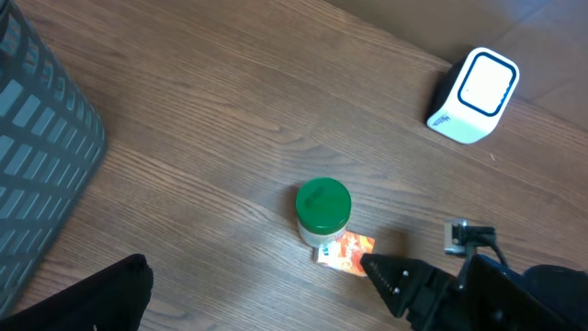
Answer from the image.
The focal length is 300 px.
* **the green-lidded jar @ (323, 198) width:** 6.1 cm
* **the green-lidded jar @ (323, 198) distance from lens:** 35.4 cm
* **the orange packet @ (340, 254) distance from the green-lidded jar @ (323, 198):** 9.9 cm
